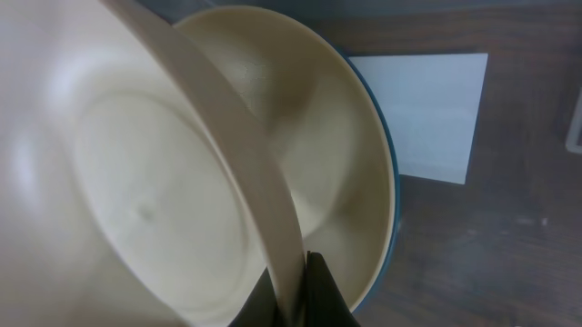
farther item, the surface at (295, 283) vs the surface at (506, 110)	The surface at (506, 110).
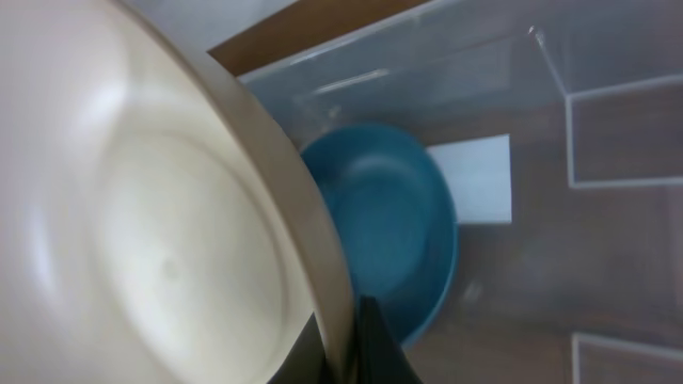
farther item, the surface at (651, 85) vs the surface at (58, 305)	The surface at (651, 85).
